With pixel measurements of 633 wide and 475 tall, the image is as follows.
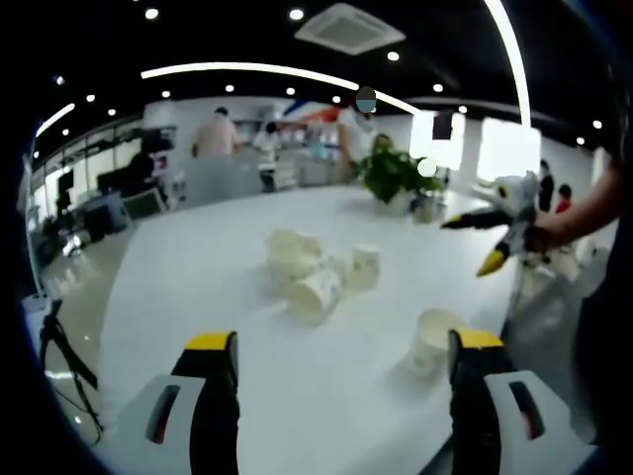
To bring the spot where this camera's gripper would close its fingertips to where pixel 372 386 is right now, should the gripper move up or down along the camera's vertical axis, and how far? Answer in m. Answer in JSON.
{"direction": "down", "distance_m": 0.134}

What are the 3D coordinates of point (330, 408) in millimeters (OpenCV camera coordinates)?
(-9, 195, 195)

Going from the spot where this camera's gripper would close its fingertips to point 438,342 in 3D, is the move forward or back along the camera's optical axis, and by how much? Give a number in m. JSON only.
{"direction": "forward", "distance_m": 0.072}

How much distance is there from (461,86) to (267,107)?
4.578 m

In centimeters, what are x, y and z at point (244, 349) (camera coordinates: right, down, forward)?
(-13.8, 15.6, 26.0)

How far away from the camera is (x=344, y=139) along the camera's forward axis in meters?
1.476

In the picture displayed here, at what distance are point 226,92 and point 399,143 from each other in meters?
4.846

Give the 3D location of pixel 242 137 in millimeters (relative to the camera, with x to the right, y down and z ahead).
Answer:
(-2228, -2476, 4076)

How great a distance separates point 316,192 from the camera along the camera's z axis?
124.7cm

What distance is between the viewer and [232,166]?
1021mm

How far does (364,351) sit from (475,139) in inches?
222.79

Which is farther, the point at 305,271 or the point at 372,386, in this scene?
the point at 305,271

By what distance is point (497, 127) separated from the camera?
3382mm

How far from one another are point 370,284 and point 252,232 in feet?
1.403

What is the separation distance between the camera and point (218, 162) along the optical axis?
3.133 ft

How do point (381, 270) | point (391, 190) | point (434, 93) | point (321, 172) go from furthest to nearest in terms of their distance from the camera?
point (434, 93)
point (321, 172)
point (391, 190)
point (381, 270)

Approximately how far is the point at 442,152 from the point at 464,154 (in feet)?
2.031

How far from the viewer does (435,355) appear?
203mm

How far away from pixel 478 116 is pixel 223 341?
5945 mm

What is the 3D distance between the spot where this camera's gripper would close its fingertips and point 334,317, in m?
0.232

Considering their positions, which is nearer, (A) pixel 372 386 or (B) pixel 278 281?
(A) pixel 372 386

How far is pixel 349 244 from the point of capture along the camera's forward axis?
0.602 meters

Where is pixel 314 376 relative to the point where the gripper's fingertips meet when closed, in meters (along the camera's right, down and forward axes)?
(-0.030, 0.124, 0.112)

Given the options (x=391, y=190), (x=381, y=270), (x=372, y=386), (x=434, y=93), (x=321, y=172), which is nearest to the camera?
(x=372, y=386)

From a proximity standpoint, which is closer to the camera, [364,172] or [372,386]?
[372,386]

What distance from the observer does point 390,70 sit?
3.216 metres

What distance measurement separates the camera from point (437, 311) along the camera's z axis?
0.243m
